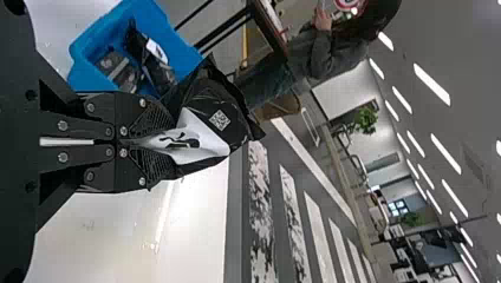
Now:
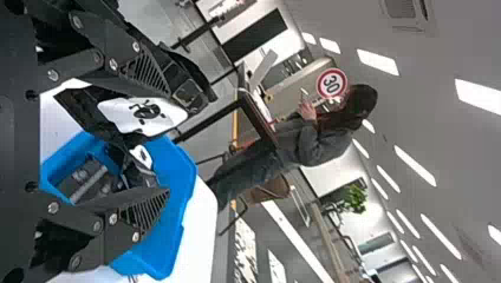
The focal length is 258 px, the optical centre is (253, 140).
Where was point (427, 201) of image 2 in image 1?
[437, 120]
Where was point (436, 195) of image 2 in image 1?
[448, 114]
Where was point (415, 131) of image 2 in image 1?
[438, 46]
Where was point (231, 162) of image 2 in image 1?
[242, 77]
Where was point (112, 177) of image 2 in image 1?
[135, 68]
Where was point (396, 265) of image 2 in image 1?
[399, 182]
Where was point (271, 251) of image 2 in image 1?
[282, 165]
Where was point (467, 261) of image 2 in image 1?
[467, 175]
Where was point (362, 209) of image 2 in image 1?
[372, 130]
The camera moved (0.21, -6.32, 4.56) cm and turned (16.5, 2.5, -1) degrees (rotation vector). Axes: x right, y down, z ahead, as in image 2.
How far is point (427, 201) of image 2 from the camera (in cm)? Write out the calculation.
In image 1: (437, 120)
Lens distortion: small
With the camera's turn undone = (437, 120) rotated by (-16.5, -2.5, 1) degrees = (424, 198)
Shift in x = 424 - 427 = -3 px, too small to triangulate
Depth ≈ 509.1 cm
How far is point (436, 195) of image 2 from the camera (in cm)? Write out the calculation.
In image 1: (448, 114)
Lens distortion: small
With the camera's turn undone = (448, 114) rotated by (-16.5, -2.5, 1) degrees = (433, 192)
Shift in x = 433 - 436 = -3 px, too small to triangulate
Depth ≈ 456.9 cm
